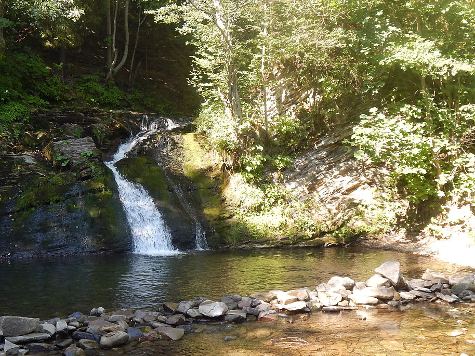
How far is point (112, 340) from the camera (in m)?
5.012
